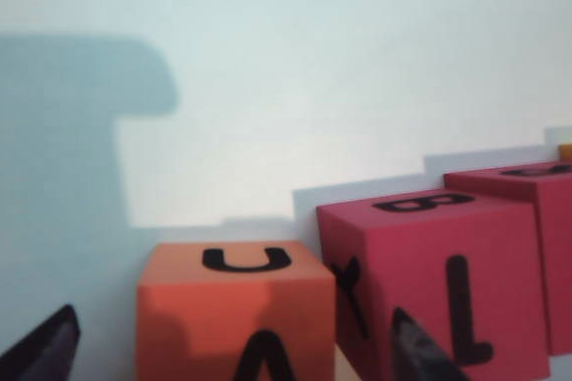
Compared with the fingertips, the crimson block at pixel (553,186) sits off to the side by nine centimetres right.
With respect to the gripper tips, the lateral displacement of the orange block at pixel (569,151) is twelve centimetres right.
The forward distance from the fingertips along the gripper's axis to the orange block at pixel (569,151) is nine centimetres.
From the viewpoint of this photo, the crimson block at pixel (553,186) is thirteen centimetres away.
